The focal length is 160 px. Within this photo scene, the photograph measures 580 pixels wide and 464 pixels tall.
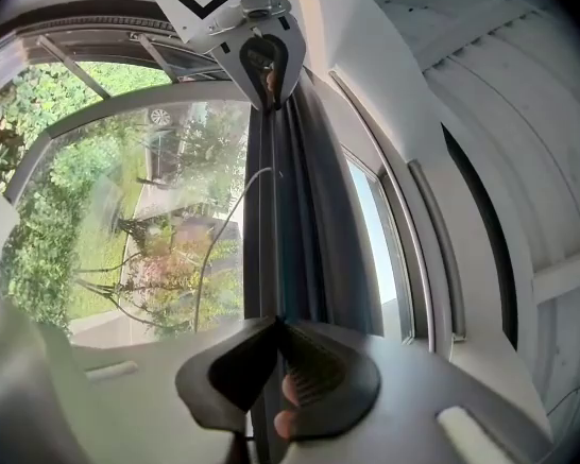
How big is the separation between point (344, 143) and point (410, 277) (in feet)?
1.924

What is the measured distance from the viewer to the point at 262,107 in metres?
0.166

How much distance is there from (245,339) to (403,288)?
2.315 ft

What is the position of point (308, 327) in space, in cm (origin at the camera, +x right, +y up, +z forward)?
(1.2, -5.9, 8.9)

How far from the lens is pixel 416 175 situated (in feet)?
1.970

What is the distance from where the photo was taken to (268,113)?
0.172 m

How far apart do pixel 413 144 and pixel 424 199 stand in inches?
8.94

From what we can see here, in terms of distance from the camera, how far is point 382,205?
27.26 inches

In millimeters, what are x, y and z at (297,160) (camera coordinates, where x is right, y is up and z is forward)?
(8, 70, 152)

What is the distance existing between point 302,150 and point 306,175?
0.032 m

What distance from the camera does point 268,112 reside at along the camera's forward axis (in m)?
0.172

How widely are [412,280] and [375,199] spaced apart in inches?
15.42

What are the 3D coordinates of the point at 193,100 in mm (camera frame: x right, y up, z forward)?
(-226, 322, 291)

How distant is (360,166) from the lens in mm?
666

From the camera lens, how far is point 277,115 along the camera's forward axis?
16.8cm

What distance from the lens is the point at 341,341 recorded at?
0.069m

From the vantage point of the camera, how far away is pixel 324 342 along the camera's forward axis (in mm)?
71
